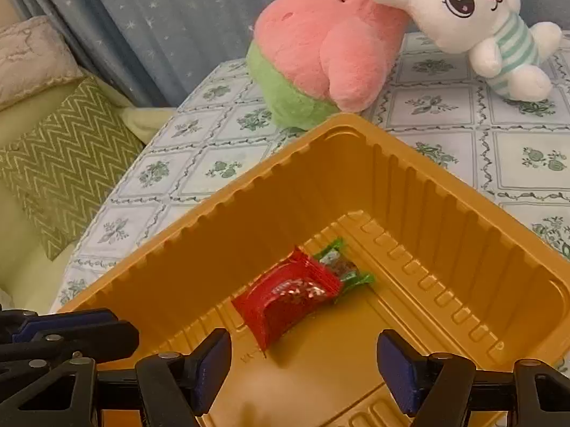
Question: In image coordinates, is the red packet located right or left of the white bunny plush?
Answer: left

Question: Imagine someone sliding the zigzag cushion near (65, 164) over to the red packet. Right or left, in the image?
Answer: right

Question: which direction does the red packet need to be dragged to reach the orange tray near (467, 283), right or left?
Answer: right

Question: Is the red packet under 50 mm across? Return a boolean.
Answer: True

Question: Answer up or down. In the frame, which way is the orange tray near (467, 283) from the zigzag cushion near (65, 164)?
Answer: down

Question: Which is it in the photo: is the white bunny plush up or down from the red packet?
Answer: up

